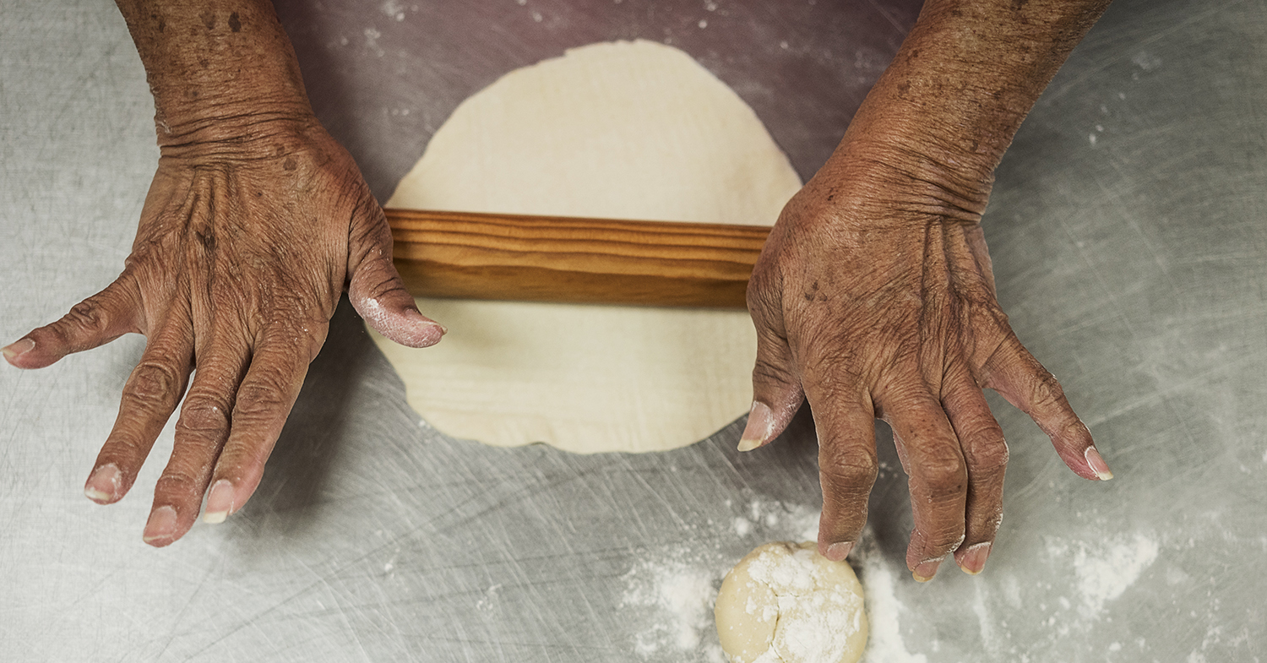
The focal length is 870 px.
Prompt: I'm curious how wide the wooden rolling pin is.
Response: 3.5 cm

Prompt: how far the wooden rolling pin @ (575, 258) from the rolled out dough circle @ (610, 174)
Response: 6.4 cm

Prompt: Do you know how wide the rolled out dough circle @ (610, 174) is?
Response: 19.9 cm

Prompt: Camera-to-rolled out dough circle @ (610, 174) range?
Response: 42.2 cm

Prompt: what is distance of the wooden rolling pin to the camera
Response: 37.8 cm

